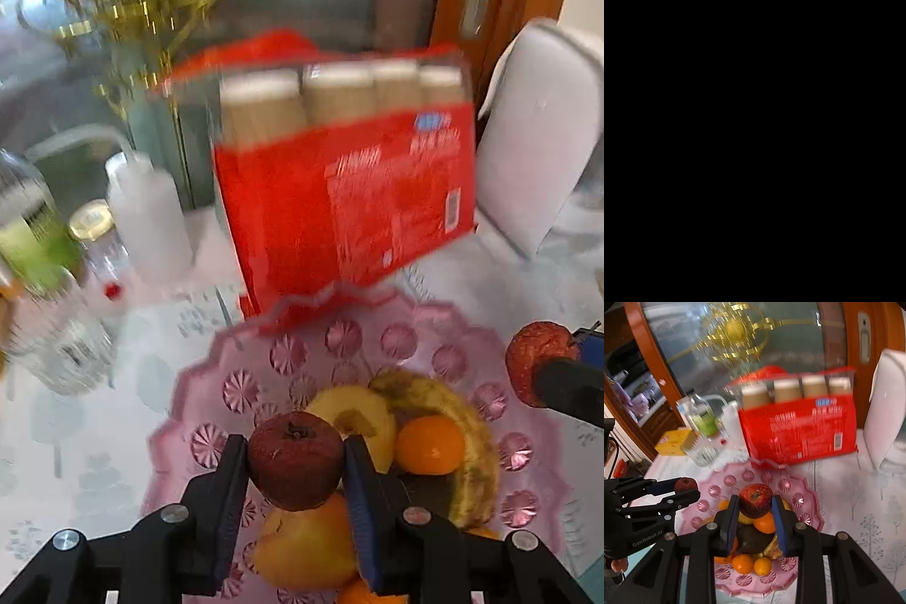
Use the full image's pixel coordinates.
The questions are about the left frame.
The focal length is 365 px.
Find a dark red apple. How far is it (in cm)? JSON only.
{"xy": [295, 460], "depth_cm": 10.5}
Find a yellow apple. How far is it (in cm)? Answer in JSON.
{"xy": [354, 417], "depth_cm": 22.2}
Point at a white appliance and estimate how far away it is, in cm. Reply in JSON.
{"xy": [564, 150], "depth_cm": 24.2}
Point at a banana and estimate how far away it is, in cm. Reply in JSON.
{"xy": [481, 452], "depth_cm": 21.6}
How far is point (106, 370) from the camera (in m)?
0.30
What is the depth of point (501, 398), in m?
0.24
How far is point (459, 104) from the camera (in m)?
0.26
